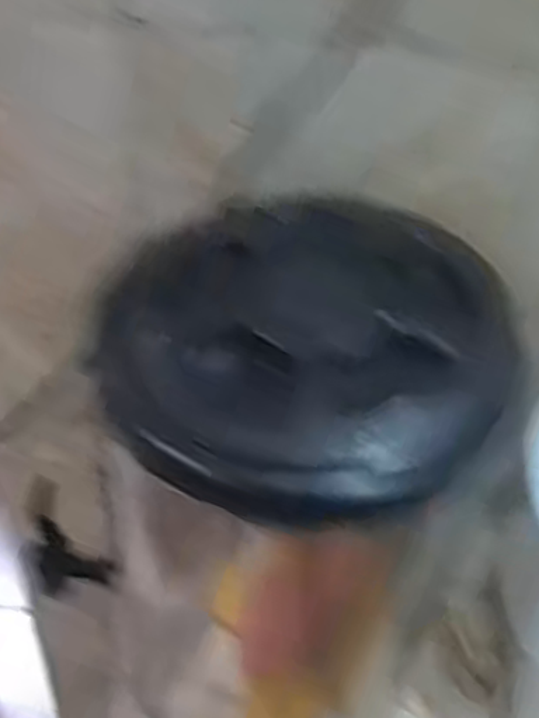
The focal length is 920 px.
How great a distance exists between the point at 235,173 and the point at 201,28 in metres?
0.078

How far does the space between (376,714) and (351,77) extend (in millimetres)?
418

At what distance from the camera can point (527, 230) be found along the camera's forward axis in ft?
1.994

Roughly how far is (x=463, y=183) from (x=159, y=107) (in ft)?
0.620

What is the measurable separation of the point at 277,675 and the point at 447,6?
0.399 meters

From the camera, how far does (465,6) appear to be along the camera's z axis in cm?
50.4

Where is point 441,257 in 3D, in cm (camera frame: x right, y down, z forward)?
(8.9, -5.1, 48.6)

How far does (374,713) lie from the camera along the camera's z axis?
627 millimetres

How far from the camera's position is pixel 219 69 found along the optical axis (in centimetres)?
54.8

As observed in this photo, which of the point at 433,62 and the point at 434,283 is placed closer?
the point at 434,283

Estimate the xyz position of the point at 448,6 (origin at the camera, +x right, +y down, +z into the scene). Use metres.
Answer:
(0.093, -0.179, 0.501)

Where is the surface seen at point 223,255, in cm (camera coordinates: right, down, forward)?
(-2.3, -5.0, 48.0)

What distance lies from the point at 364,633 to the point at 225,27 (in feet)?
1.187

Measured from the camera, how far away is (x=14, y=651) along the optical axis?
159.2cm

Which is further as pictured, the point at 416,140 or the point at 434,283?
the point at 416,140

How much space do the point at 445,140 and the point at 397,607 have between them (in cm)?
28.3

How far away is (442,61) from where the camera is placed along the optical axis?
1.714ft

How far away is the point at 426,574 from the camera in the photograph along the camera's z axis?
1.834 feet

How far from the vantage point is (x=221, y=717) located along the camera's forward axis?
0.600 meters

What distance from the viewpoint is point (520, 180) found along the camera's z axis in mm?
588
